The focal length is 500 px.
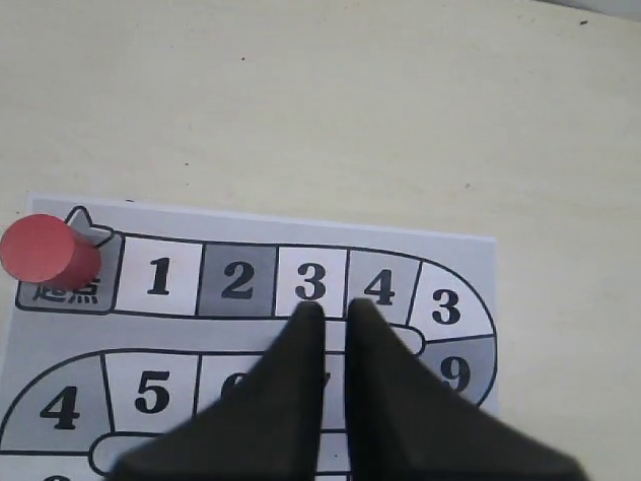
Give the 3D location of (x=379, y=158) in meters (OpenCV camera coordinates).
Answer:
(0.041, -0.057, 0.344)

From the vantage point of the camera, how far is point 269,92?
338 millimetres

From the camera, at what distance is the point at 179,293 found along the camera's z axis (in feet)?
0.996

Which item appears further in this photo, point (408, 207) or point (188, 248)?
point (408, 207)

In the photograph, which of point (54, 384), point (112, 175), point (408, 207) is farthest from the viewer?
point (408, 207)

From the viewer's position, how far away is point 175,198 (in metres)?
0.313

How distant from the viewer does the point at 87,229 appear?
30.0 cm

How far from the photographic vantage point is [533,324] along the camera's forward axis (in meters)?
0.343

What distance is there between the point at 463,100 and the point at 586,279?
155 millimetres

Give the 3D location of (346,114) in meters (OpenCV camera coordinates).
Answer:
(0.018, -0.088, 0.346)

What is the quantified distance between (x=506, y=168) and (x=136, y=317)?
0.269 meters

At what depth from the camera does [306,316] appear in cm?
11.1

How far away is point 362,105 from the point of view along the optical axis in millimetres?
350

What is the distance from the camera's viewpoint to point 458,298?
1.095 feet

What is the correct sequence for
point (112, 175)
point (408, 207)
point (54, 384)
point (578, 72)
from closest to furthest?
1. point (54, 384)
2. point (112, 175)
3. point (408, 207)
4. point (578, 72)

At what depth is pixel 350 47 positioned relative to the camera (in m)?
0.357

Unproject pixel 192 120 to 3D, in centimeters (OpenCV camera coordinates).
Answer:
(-8.4, -7.9, 32.4)

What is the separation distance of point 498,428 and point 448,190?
0.298 meters

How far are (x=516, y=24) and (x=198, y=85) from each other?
0.825 feet

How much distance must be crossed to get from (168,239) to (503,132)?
0.249 metres

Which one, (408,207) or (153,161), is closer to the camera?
(153,161)

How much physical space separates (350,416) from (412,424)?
47mm

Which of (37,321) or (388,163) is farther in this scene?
(388,163)
